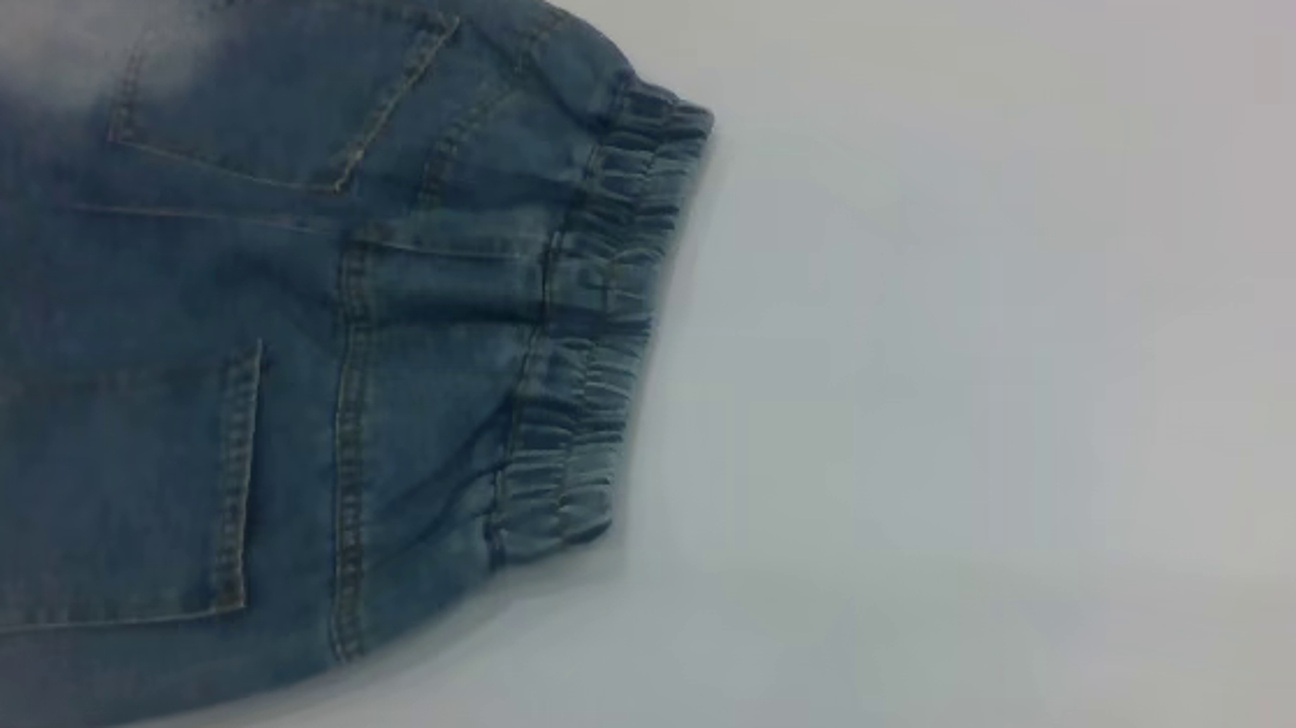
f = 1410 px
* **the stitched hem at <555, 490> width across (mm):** 39
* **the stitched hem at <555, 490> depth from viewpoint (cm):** 48.0
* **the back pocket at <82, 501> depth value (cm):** 50.2
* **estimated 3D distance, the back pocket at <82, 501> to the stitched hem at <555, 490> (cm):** 17.0
